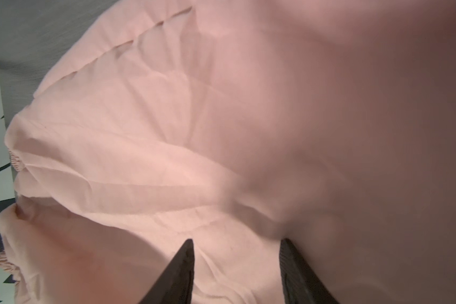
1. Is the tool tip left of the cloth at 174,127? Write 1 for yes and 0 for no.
0
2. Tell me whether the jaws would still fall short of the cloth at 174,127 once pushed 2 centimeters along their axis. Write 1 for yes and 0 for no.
1
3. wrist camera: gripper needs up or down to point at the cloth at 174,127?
up
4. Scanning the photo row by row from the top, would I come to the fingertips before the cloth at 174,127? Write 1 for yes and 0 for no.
0
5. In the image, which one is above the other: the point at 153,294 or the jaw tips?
the jaw tips
